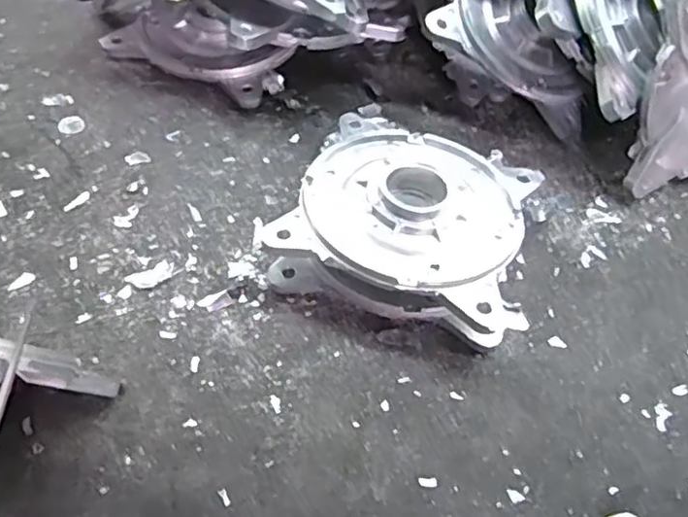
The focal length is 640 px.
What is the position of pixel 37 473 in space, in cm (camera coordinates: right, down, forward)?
(-15.5, 10.9, 32.0)

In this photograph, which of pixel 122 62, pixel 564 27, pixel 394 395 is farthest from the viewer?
pixel 122 62

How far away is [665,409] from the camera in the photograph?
381mm

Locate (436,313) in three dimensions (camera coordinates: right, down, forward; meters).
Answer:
(0.056, 0.033, 0.390)

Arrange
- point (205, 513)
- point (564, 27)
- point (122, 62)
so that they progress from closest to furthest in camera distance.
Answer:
point (205, 513) < point (564, 27) < point (122, 62)

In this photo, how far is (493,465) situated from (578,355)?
0.094 meters

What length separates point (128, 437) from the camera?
0.337m

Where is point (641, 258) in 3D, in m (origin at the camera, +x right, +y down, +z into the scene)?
(0.205, 0.000, 0.448)

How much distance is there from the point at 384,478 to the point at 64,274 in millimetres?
227

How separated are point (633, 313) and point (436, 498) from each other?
18.4cm

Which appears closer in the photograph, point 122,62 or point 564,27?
point 564,27

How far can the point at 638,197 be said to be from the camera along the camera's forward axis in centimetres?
47.5

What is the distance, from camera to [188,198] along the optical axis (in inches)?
17.20

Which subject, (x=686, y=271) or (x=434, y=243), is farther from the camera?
(x=686, y=271)

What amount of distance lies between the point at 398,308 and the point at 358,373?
46mm

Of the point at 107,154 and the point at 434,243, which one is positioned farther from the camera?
the point at 107,154

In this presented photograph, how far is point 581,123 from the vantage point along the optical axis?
501 millimetres

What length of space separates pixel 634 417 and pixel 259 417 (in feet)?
0.709

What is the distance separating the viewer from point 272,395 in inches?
14.22

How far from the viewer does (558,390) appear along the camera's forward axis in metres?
0.383

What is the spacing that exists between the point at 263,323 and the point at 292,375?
0.039m

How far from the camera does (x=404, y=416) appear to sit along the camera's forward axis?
36.3 centimetres

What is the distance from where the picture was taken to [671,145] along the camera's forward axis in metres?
0.456
